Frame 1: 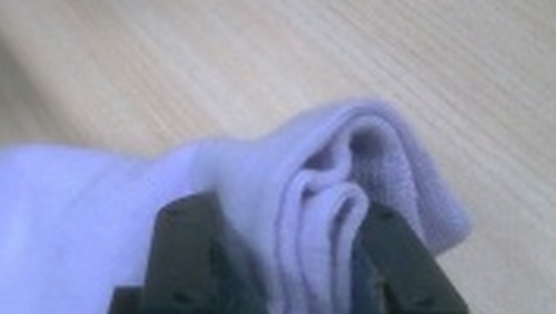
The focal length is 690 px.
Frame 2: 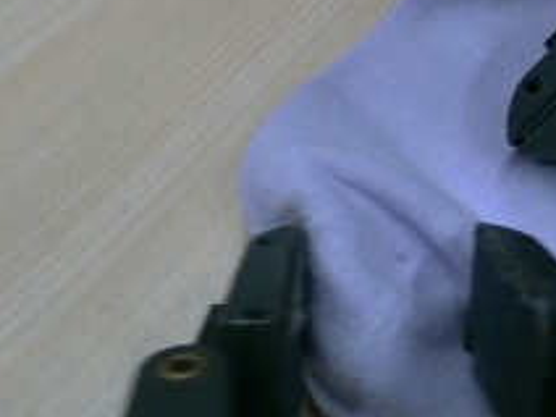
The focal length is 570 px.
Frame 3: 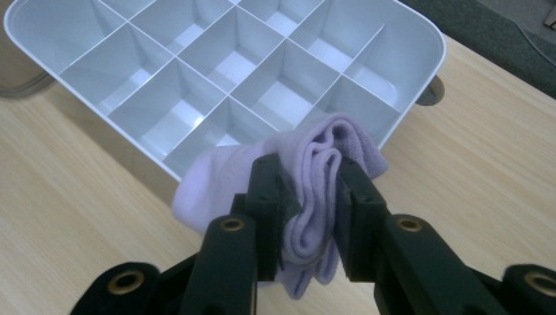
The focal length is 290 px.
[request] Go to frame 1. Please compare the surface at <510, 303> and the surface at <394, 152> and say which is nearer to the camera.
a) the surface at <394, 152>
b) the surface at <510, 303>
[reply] a) the surface at <394, 152>
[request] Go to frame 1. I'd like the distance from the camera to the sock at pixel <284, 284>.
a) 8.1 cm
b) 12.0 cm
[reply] a) 8.1 cm
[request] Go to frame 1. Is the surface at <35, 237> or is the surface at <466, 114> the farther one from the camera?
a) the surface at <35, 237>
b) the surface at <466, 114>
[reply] b) the surface at <466, 114>
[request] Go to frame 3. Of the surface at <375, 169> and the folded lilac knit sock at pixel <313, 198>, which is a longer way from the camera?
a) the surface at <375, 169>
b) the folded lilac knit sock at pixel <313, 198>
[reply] a) the surface at <375, 169>
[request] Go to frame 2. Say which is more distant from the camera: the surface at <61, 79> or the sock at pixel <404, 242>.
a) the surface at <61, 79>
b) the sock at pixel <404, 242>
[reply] a) the surface at <61, 79>
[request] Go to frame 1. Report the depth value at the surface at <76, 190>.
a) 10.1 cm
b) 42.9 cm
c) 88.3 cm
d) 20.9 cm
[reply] a) 10.1 cm
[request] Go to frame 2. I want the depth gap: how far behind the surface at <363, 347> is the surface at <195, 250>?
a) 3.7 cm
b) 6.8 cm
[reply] a) 3.7 cm
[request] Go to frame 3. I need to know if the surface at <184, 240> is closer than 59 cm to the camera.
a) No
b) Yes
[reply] b) Yes
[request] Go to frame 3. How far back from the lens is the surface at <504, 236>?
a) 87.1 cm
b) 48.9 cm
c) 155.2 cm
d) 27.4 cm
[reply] d) 27.4 cm
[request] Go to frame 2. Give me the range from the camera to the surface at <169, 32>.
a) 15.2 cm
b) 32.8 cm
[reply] a) 15.2 cm
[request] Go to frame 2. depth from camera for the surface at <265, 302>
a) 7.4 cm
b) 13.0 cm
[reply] a) 7.4 cm
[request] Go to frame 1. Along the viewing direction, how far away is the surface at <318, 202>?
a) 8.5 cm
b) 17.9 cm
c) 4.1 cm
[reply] a) 8.5 cm
